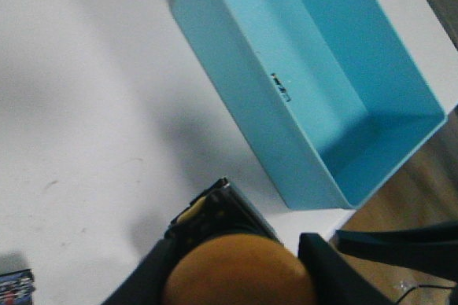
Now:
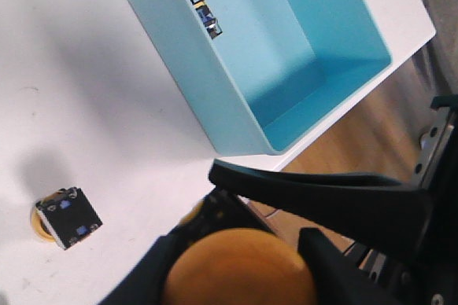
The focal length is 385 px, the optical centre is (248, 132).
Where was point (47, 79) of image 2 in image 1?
[149, 149]
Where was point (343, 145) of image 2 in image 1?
[384, 192]
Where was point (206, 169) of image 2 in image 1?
[279, 224]
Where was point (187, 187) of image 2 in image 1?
hidden
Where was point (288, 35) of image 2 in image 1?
[343, 96]
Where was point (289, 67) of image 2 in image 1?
[345, 125]
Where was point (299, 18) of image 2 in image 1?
[351, 80]
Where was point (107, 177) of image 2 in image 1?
hidden
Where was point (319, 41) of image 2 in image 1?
[371, 99]
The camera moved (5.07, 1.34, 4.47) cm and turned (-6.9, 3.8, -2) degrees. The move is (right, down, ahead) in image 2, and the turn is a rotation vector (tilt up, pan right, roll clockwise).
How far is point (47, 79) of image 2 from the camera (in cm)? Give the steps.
In image 1: (149, 149)
Lens distortion: small
Corrected for the turn = (149, 149) rotated by (6.9, -3.8, 2) degrees = (121, 98)
Shift in x = 121 - 47 = 74 px
Pixels from centre = 121 - 248 = -127 px
Depth = (focal length * move right - pixels from centre * move ahead) / shift = (385 * 5.07 - (-127) * 4.47) / 74 = (1951.95 - (-567.69)) / 74 = 2519.64 / 74 = 34.0 cm
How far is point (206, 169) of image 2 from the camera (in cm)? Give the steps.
In image 1: (279, 224)
Lens distortion: small
Corrected for the turn = (279, 224) rotated by (6.9, -3.8, 2) degrees = (251, 176)
Shift in x = 251 - 206 = 45 px
Pixels from centre = 251 - 248 = 3 px
Depth = (focal length * move right - pixels from centre * move ahead) / shift = (385 * 5.07 - 3 * 4.47) / 45 = (1951.95 - 13.41) / 45 = 1938.54 / 45 = 43.1 cm
